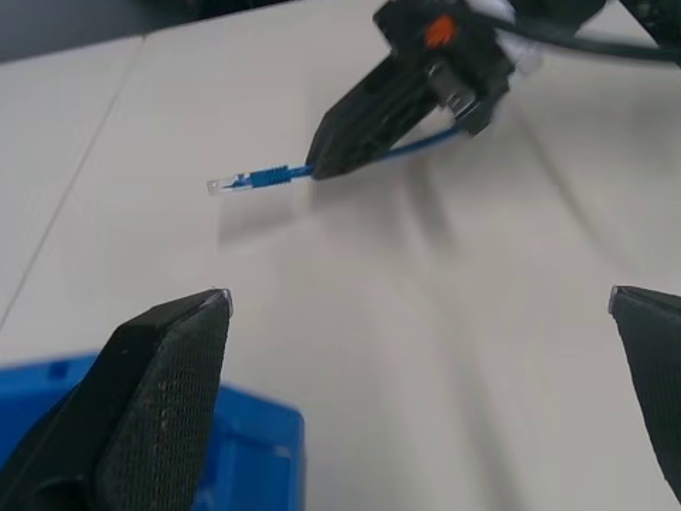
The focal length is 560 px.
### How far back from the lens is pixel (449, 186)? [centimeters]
32.6

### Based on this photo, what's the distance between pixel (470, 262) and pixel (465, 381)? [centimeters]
6.9

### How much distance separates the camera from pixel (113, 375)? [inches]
2.7

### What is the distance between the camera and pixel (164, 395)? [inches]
2.9

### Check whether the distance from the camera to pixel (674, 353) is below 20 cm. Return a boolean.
True

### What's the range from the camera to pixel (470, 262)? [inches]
11.3

